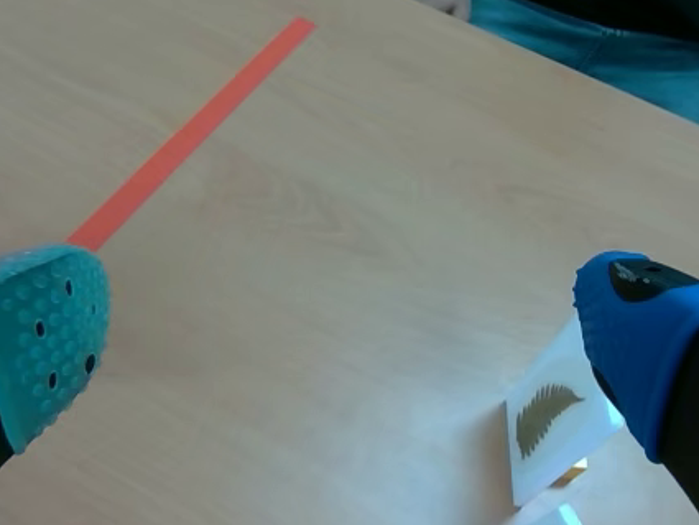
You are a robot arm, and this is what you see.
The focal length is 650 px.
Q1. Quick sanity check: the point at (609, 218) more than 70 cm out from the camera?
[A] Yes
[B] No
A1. [B]

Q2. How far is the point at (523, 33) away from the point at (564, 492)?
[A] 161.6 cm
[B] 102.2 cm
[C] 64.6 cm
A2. [C]

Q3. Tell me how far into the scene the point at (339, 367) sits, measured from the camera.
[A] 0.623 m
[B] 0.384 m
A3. [B]

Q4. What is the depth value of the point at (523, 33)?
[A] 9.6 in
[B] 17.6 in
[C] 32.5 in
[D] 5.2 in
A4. [C]

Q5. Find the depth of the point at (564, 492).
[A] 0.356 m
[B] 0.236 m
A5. [A]

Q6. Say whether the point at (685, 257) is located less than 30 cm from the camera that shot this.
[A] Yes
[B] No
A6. [B]

